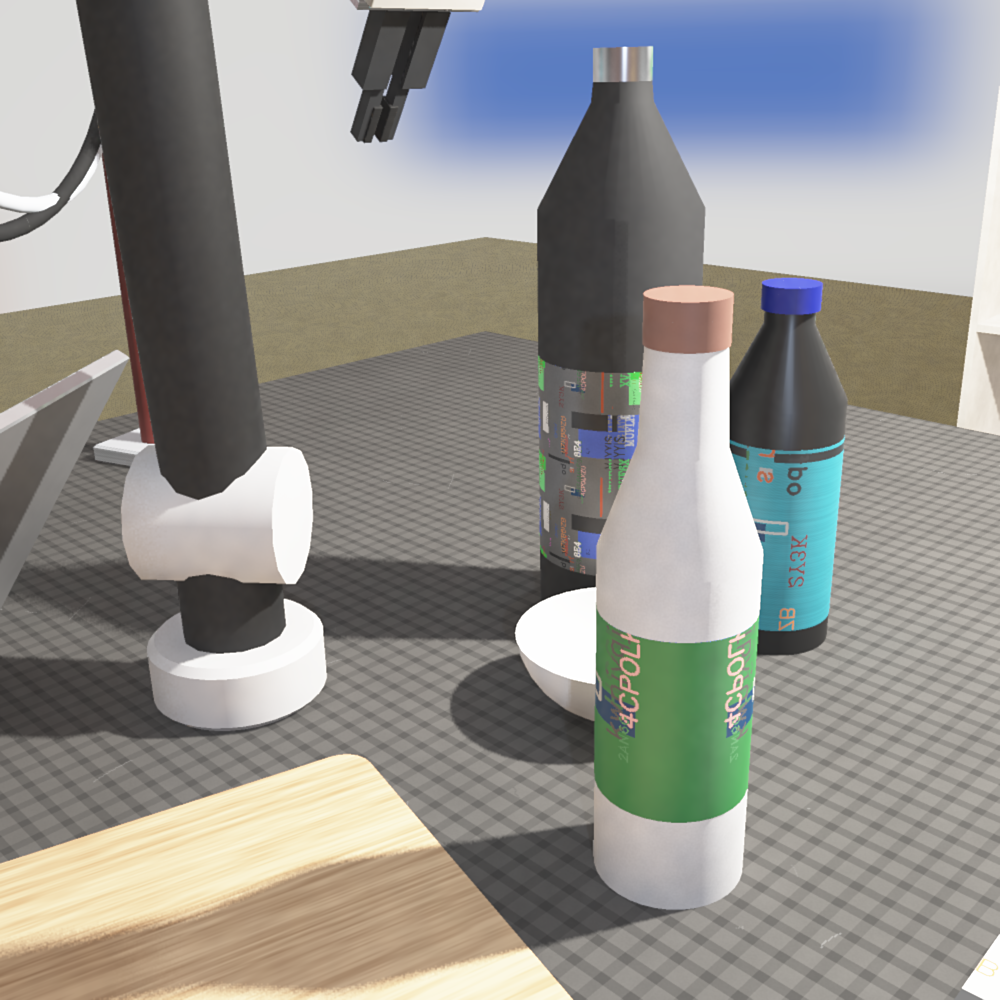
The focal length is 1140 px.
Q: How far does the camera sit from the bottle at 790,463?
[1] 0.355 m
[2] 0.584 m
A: 2
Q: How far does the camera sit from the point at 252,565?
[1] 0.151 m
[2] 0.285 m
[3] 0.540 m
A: 3
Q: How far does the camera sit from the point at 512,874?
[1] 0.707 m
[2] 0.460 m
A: 2
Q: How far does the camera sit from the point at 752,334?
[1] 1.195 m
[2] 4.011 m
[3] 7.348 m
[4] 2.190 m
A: 2
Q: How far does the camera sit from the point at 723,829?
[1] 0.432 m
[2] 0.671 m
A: 1
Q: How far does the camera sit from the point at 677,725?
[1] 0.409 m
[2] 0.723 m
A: 1
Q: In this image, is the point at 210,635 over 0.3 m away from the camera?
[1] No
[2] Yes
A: 2
